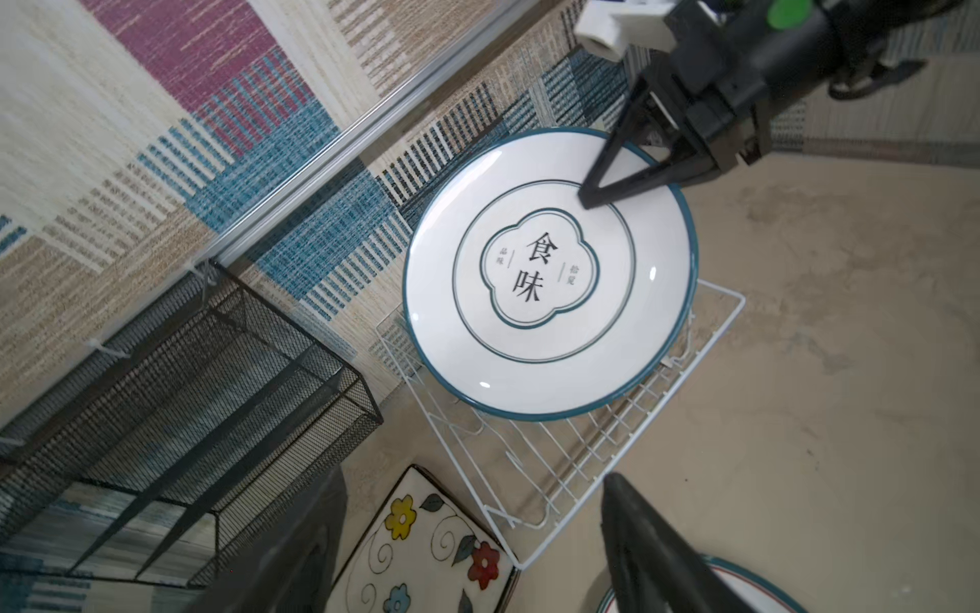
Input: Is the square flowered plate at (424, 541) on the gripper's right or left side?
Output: Left.
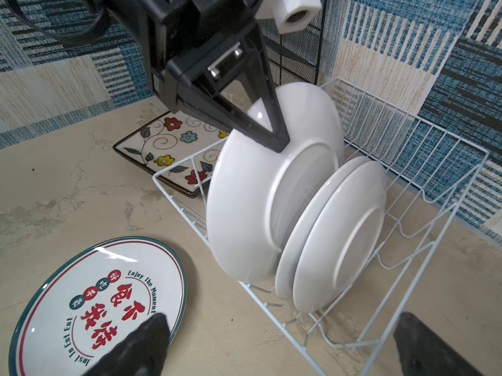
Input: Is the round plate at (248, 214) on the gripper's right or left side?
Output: Left.
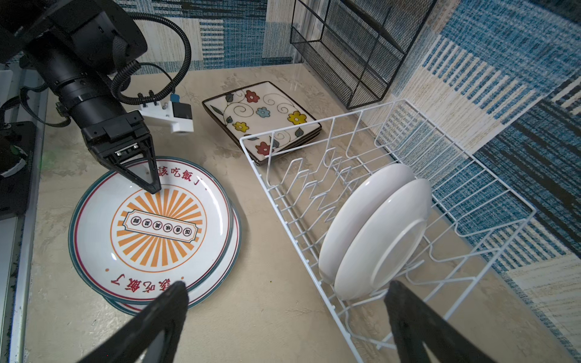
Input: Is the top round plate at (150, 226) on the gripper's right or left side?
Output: Left.
